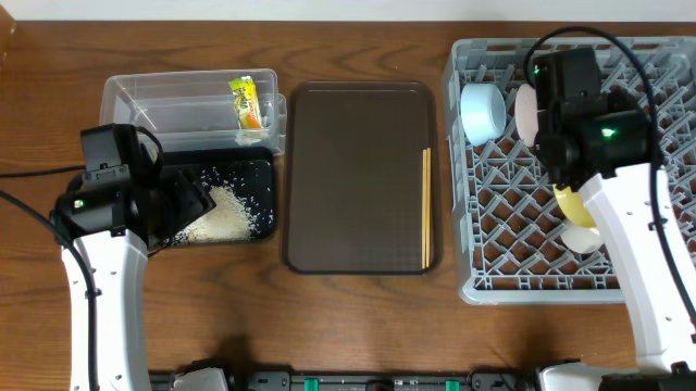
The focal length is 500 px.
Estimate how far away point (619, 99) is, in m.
0.587
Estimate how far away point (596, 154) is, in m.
0.456
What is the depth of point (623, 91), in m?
0.583
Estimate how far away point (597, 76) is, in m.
0.511
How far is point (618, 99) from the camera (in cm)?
58.8
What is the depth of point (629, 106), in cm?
58.1
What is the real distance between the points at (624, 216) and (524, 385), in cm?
36.3
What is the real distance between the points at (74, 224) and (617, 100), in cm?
60.8
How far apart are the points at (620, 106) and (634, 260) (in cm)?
23.7
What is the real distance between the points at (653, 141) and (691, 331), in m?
0.171
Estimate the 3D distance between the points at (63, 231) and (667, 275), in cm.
54.0
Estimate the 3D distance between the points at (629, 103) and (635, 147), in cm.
15.2
